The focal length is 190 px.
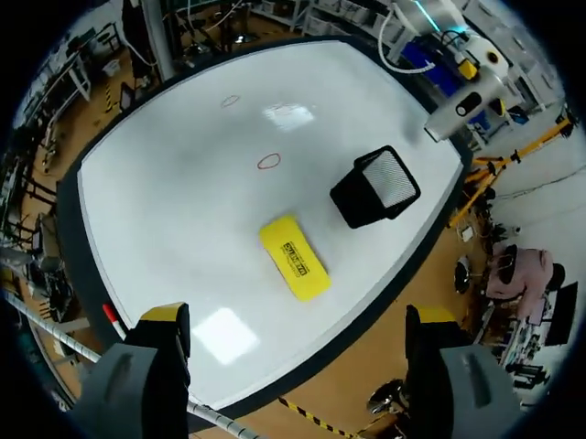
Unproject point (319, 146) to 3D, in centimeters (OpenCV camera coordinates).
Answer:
(3.6, -13.2, 31.0)

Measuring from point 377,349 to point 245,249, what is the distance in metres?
1.29

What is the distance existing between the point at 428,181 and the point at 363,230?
0.22 metres

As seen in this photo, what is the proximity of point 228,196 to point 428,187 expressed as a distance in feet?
1.31

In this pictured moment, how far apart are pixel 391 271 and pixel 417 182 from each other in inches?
7.84

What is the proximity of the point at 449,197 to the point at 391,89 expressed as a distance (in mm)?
339

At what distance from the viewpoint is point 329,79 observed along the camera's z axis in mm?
359

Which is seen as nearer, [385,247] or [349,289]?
[349,289]

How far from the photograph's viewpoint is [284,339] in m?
0.24

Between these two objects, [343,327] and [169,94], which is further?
[169,94]

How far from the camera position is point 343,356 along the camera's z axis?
98.9cm

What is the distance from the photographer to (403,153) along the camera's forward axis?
35.1cm

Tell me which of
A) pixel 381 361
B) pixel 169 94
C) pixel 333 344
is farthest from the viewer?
pixel 381 361

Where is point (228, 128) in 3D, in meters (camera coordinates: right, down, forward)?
(-0.119, -0.164, 0.287)

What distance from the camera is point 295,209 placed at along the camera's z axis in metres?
0.28

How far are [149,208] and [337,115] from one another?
0.38 metres

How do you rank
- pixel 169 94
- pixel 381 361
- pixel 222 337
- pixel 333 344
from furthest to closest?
pixel 381 361
pixel 169 94
pixel 333 344
pixel 222 337

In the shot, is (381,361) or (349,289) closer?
(349,289)

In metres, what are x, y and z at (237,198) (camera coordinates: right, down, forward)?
(-0.086, -0.036, 0.266)

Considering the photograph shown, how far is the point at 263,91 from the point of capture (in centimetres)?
31.7

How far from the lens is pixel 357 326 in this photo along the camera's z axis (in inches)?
10.41

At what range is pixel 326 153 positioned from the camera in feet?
1.02

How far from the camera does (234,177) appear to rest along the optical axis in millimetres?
272
